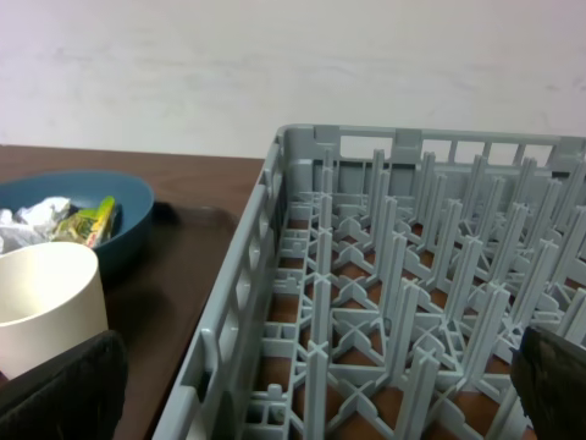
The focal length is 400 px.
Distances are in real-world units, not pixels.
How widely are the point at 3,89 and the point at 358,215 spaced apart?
1.877 ft

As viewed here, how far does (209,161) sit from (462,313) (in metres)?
0.43

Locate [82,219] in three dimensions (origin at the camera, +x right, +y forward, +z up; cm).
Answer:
(-21.5, 41.5, 0.1)

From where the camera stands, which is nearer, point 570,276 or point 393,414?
point 393,414

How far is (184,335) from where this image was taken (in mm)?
316

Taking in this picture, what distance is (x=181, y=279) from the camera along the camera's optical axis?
14.71 inches

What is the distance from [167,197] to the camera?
51.0 cm

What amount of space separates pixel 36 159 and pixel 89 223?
0.955 feet

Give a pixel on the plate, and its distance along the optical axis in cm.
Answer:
(137,230), 35.6 cm

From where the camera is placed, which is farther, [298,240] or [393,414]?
[298,240]

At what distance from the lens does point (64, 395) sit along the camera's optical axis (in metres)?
0.07

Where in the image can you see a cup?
[32,304]

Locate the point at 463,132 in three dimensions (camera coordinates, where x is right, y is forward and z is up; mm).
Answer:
(196, 444, 100)

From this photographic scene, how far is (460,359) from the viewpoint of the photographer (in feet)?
0.93

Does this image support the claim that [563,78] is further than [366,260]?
Yes

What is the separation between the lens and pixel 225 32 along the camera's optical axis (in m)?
0.53

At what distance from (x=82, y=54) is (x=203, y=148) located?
0.684 ft

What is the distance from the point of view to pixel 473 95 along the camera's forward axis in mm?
534

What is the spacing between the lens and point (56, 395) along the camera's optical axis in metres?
0.07
